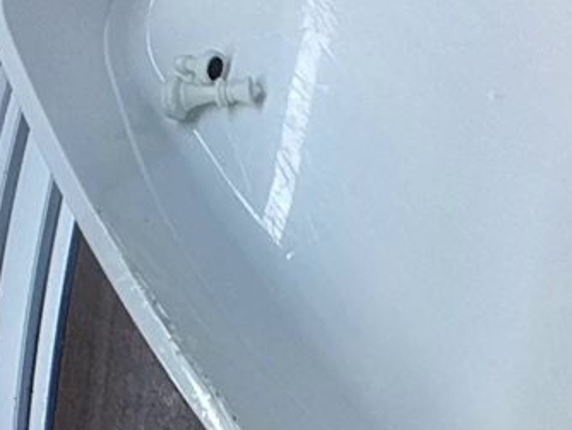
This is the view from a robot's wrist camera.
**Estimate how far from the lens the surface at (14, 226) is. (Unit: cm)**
26.8cm

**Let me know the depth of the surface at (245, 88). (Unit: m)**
0.246m

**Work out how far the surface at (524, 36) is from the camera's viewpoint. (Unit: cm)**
22.2cm

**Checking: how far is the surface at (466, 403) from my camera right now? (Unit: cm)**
21.6cm

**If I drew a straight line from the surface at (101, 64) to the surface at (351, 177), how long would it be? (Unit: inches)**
4.7in

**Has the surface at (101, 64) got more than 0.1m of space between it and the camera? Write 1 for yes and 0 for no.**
1

